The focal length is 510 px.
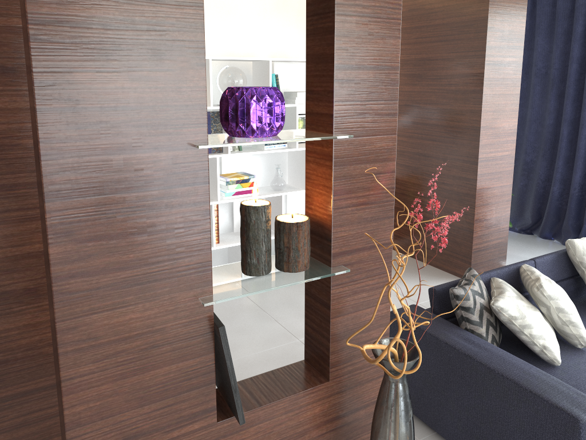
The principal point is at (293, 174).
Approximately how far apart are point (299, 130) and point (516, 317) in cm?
183

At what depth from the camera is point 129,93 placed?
827 mm

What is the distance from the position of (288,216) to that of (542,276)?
2161mm

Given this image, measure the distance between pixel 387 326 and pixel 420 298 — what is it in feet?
10.0

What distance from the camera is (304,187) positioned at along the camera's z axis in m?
4.27

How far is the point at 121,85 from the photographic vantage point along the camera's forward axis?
0.82 m

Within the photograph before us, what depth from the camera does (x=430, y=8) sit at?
4.30 m

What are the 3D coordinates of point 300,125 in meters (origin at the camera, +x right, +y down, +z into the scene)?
(0.07, -0.44, 4.46)

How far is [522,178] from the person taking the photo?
5504 millimetres

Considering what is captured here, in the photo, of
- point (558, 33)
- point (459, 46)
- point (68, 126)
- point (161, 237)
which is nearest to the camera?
point (68, 126)

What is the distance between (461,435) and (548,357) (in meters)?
0.56

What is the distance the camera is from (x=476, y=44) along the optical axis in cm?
393

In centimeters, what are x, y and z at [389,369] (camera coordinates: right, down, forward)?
(78, 156, 406)

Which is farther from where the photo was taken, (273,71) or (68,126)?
(273,71)

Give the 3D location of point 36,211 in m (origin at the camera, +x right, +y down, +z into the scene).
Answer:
(-0.98, 0.14, 1.93)

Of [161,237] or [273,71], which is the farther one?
[273,71]

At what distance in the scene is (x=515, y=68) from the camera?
13.4 ft

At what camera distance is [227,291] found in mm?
981

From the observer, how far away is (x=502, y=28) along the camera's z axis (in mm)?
3916

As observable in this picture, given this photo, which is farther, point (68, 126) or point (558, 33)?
point (558, 33)

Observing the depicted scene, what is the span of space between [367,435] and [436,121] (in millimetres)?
3465

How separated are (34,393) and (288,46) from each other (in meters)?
3.16

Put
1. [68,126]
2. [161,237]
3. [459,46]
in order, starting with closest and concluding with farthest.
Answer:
[68,126] < [161,237] < [459,46]
